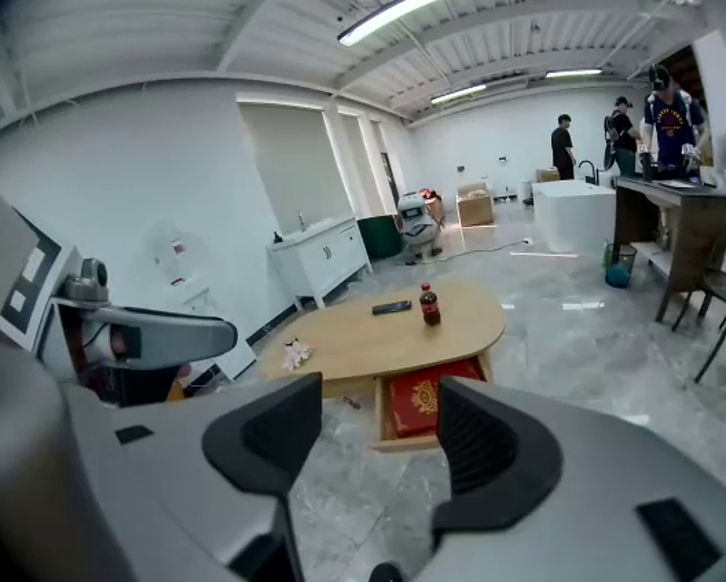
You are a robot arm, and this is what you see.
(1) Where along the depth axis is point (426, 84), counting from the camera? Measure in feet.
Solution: 9.5
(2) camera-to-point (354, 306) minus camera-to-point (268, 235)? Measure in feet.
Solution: -3.5
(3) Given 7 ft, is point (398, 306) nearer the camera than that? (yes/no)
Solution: yes
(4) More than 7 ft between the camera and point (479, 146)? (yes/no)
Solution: yes
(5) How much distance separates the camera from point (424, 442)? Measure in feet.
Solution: 1.5
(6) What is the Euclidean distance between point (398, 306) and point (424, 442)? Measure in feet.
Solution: 1.8
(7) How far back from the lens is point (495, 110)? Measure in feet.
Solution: 10.8
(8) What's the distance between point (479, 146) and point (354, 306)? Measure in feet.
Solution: 18.1
